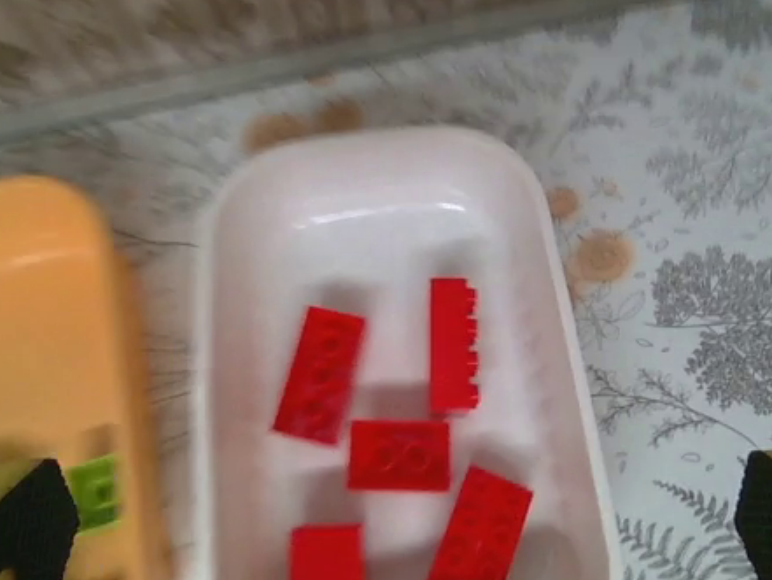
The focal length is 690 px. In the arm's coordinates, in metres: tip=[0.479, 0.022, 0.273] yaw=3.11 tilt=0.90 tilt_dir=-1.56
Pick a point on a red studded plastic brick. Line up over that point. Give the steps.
Red studded plastic brick: at (482, 538)
Where the gripper would land: (434, 541)
Offset right in the image ≈ 0.022 m
Offset up in the image ≈ 0.001 m
Image right, in the arm's axes = (cos(yaw), sin(yaw)) = (cos(3.11), sin(3.11)) = (-1.000, 0.032)
Image up, in the arm's axes = (-sin(yaw), cos(yaw)) = (-0.032, -1.000)
Move = offset right × image right + offset up × image up = 0.022 × (-1.000, 0.032) + 0.001 × (-0.032, -1.000) = (-0.022, 0.000) m
New position = tip + move = (0.479, 0.022) + (-0.022, 0.000) = (0.457, 0.022) m
Distance to move = √((-0.022)² + 0.000²) = 0.022 m
Lined up to begin with (within 0.02 m)? 0.022 ≥ 0.02, so no
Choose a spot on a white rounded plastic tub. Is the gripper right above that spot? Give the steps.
White rounded plastic tub: at (345, 223)
Where the gripper would land: (434, 541)
Offset right in the image ≈ -0.042 m
Offset up in the image ≈ 0.164 m
Image right, in the arm's axes = (cos(yaw), sin(yaw)) = (cos(3.11), sin(3.11)) = (-1.000, 0.032)
Image up, in the arm's axes = (-sin(yaw), cos(yaw)) = (-0.032, -1.000)
Move = offset right × image right + offset up × image up = -0.042 × (-1.000, 0.032) + 0.164 × (-0.032, -1.000) = (0.037, -0.165) m
New position = tip + move = (0.479, 0.022) + (0.037, -0.165) = (0.516, -0.143) m
Distance to move = √(0.037² + (-0.165)²) = 0.169 m
Lined up (within 0.02 m)? 0.169 ≥ 0.02, so no
